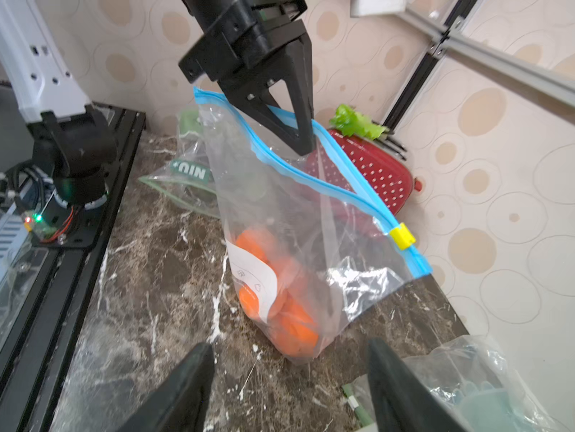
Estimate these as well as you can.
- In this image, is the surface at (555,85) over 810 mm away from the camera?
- No.
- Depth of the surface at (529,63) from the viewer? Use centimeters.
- 50.0 cm.
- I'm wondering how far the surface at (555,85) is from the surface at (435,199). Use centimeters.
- 30.9 cm.
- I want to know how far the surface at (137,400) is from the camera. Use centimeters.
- 27.9 cm.
